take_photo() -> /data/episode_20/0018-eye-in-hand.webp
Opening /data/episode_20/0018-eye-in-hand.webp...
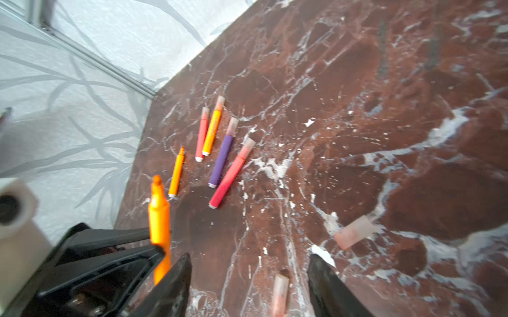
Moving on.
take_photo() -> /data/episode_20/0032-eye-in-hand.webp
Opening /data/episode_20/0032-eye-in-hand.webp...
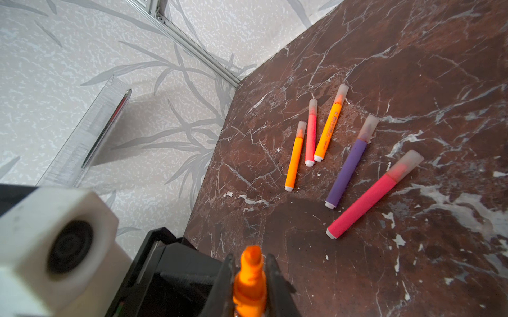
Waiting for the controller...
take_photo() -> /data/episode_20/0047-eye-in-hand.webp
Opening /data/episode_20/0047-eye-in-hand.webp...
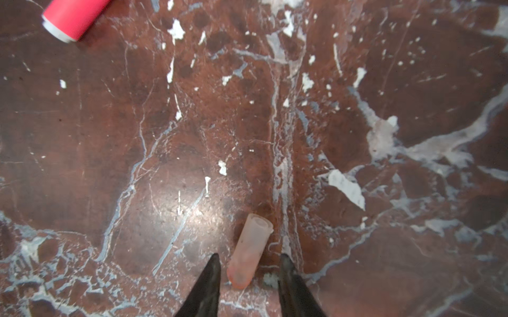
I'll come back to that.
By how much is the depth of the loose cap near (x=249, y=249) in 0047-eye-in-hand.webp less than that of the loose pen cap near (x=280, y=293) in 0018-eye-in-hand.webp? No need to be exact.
96 millimeters
